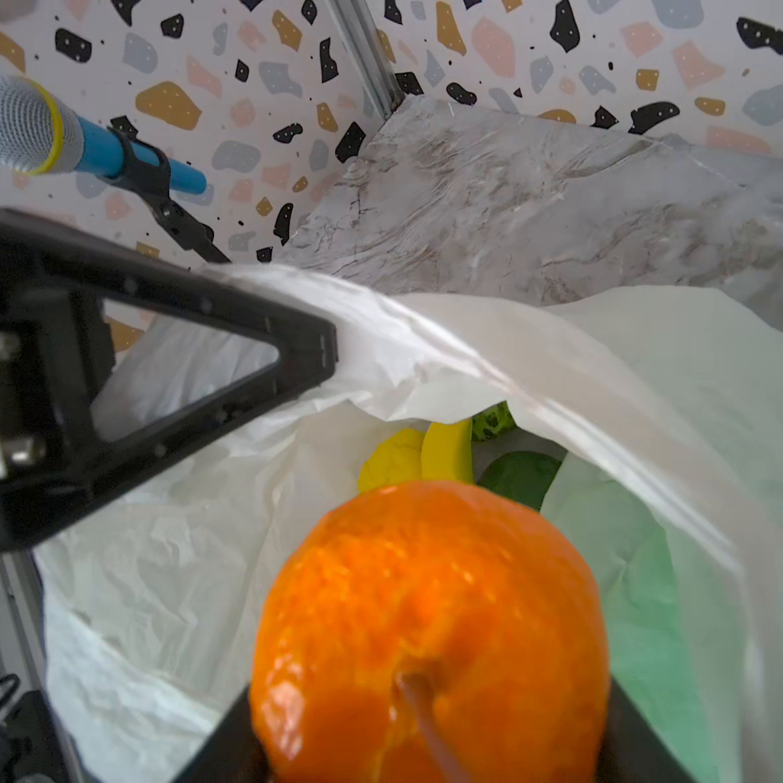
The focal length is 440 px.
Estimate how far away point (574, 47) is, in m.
0.434
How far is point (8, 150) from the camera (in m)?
0.262
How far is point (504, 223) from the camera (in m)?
0.448
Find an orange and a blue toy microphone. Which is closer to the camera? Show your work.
Orange: at (432, 611), depth ≈ 6.4 cm
Blue toy microphone: at (39, 132), depth ≈ 26.4 cm
Depths: 6.4 < 26.4
Closer: orange
